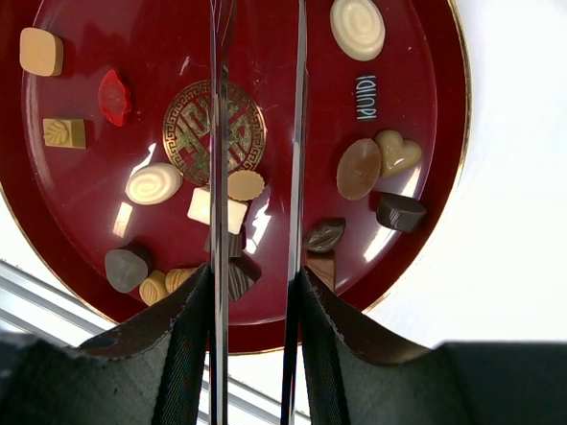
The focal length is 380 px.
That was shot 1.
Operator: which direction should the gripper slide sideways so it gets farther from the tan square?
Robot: right
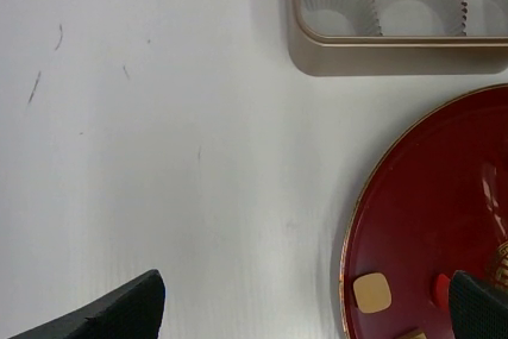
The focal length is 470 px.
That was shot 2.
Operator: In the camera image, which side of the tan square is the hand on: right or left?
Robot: left
